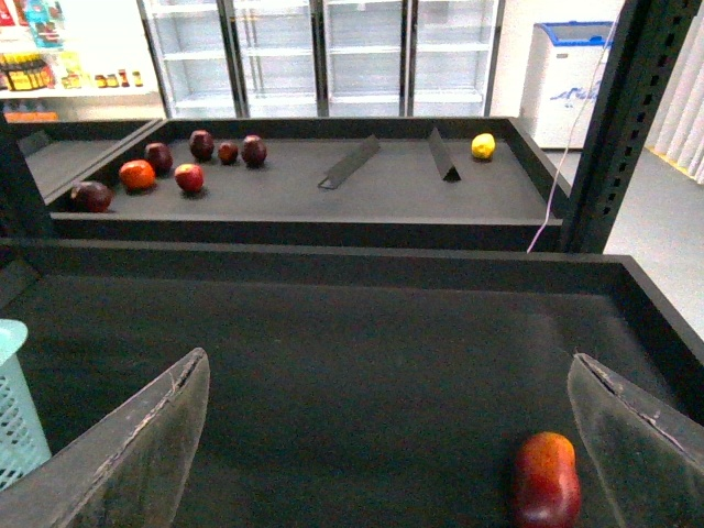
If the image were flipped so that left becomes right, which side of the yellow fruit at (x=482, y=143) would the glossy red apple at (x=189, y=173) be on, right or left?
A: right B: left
A

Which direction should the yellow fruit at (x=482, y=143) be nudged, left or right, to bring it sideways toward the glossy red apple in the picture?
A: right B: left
B

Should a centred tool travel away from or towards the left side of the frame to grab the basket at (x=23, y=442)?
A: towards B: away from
A

